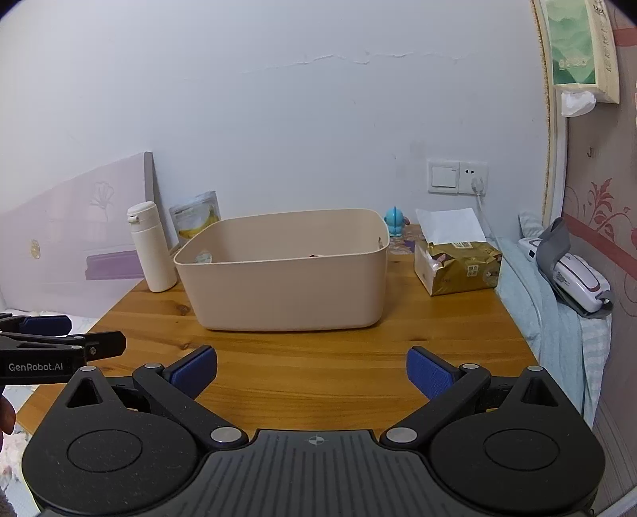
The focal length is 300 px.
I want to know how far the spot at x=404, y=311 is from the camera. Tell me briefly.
Maybe 416 mm.
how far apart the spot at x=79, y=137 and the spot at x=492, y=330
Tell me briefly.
Close to 1268 mm.
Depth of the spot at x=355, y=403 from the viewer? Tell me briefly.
285 mm, roughly.
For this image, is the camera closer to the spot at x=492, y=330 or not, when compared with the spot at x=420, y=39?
Yes.
